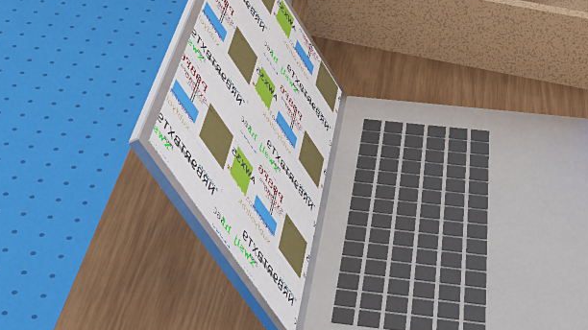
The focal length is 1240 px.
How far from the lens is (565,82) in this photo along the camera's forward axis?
119.5 centimetres

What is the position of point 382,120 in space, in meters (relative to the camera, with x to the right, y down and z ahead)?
(0.080, -0.040, 1.122)

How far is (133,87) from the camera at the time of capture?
9.476 ft

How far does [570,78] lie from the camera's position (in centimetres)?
119.1

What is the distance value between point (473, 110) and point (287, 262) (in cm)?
29.9

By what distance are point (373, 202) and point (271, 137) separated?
113 mm

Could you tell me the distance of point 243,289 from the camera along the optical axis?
2.802 ft

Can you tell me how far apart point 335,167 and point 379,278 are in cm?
14.4

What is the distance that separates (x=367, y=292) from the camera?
0.94 meters

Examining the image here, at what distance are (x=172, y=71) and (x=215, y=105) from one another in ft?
0.18

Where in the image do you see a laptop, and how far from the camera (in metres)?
(375, 200), 1.027 metres

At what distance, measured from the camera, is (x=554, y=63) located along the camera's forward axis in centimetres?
118.8

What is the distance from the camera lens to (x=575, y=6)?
131.4 centimetres

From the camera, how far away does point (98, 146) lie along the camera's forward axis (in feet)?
8.86

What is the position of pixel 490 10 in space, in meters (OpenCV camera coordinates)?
(0.185, -0.146, 1.177)
